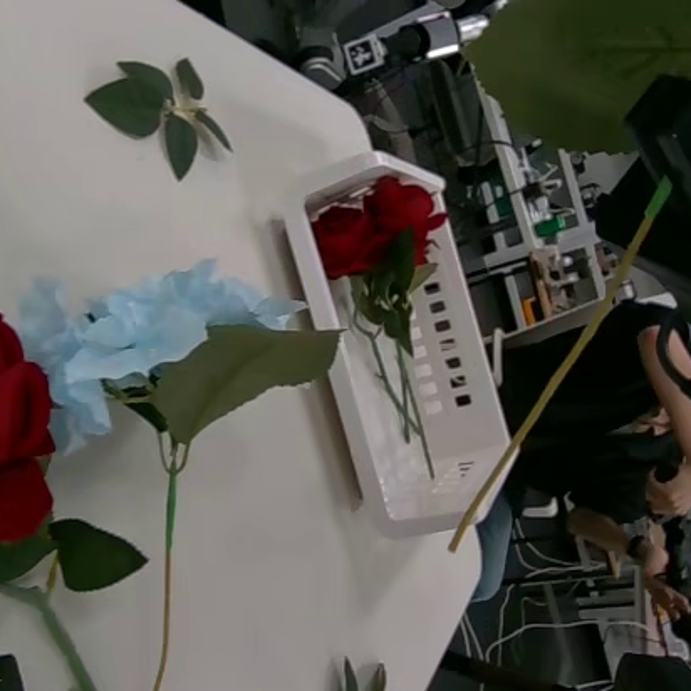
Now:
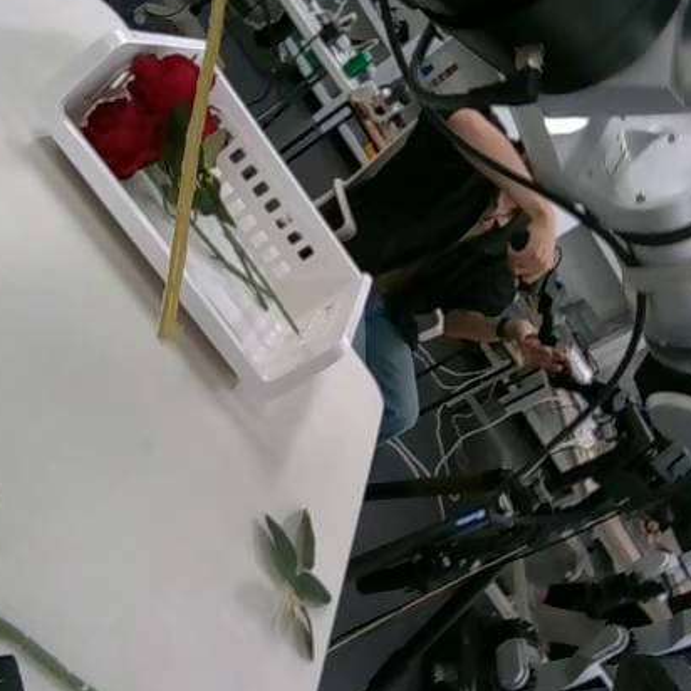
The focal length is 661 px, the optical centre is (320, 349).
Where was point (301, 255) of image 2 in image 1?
[457, 401]
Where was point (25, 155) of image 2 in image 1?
[256, 231]
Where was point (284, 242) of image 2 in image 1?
[445, 382]
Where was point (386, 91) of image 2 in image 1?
[567, 259]
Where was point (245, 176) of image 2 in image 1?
[432, 310]
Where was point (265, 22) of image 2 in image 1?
[473, 162]
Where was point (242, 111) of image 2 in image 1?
[452, 250]
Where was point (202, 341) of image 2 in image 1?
[342, 454]
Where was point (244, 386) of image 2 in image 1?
[365, 511]
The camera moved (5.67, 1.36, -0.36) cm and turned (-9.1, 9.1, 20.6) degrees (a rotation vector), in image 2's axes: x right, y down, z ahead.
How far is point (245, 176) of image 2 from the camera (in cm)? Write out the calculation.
In image 1: (432, 310)
Lens distortion: small
Without the rotation = (432, 310) rotated by (9.1, -9.1, -20.6) degrees = (289, 187)
Shift in x = 289 − 245 = 44 px
Pixels from centre = 289 − 320 = -31 px
Depth = (focal length × move right − pixels from centre × move ahead) ÷ shift = (661 × 5.67 − (-31) × (-0.36)) ÷ 44 = (3747.87 − 11.16) ÷ 44 = 3736.71 ÷ 44 = 84.9 cm
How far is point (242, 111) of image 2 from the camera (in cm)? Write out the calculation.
In image 1: (452, 250)
Lens distortion: small
Without the rotation = (452, 250) rotated by (9.1, -9.1, -20.6) degrees = (287, 120)
Shift in x = 287 − 242 = 45 px
Pixels from centre = 287 − 320 = -33 px
Depth = (focal length × move right − pixels from centre × move ahead) ÷ shift = (661 × 5.67 − (-33) × (-0.36)) ÷ 45 = (3747.87 − 11.88) ÷ 45 = 3735.99 ÷ 45 = 83.0 cm
